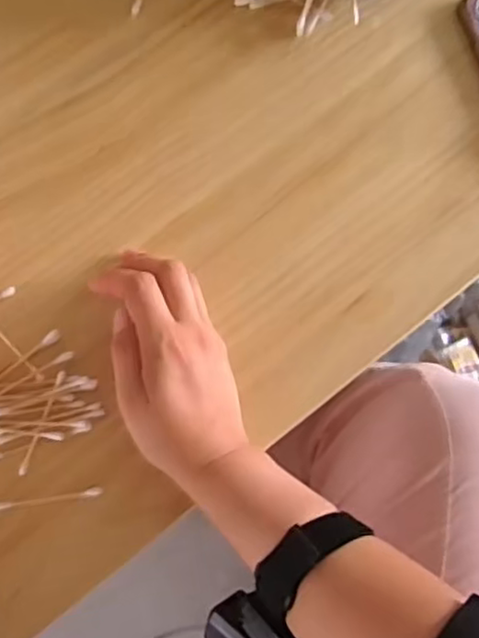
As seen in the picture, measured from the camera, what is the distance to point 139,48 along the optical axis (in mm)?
495

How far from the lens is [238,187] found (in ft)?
1.62

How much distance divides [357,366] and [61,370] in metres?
0.20

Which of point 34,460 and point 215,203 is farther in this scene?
point 215,203

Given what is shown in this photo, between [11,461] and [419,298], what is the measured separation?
30.1 centimetres

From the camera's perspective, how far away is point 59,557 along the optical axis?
0.43 metres

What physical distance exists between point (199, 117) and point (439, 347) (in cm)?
53.4

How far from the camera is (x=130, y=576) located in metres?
0.91

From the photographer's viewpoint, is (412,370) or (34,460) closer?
(34,460)

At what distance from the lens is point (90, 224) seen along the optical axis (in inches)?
18.48

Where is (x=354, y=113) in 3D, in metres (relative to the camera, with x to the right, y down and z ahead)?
(0.082, -0.148, 0.520)

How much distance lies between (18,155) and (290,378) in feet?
0.79

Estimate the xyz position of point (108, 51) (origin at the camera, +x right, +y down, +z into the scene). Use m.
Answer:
(-0.093, -0.186, 0.492)

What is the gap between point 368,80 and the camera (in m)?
0.53

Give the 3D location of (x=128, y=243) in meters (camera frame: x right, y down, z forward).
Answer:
(-0.077, -0.051, 0.470)

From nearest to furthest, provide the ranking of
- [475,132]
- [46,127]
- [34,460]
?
[34,460]
[46,127]
[475,132]

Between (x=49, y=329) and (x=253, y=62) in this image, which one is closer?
(x=49, y=329)

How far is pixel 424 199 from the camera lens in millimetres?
515

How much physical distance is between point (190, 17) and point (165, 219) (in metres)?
0.15

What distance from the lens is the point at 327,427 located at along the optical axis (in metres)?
0.51

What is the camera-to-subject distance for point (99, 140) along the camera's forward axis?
48.0 centimetres

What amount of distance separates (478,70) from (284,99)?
0.486ft

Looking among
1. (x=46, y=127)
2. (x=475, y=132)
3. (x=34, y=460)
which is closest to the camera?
(x=34, y=460)
